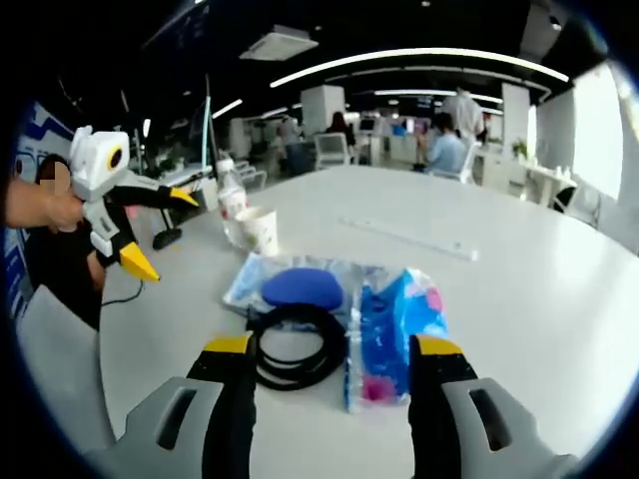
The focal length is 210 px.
> Out of the surface at (477,325) and the surface at (162,314), which is closer in?
The surface at (477,325).
> What distance is there between the surface at (395,293) and the surface at (252,234)? Answer in m. No need to be exact.
0.24 m.
> Which would the camera see as farther away: the surface at (252,234) or the surface at (208,305)?
The surface at (252,234).
> How far is the surface at (395,293) from where the picture was taken? Answer in m. No need to be exact.
0.20 m.
> Which sits in front relative to the camera, the surface at (208,171) or the surface at (274,161)?
The surface at (208,171).
> What's the straight distance from the surface at (274,161) over to the surface at (162,314)? Answer in m. No need to be exact.
4.84 m.
> Find the distance between the surface at (477,325) and the surface at (208,305). Answer in m. No need to be exact.
0.36 m.
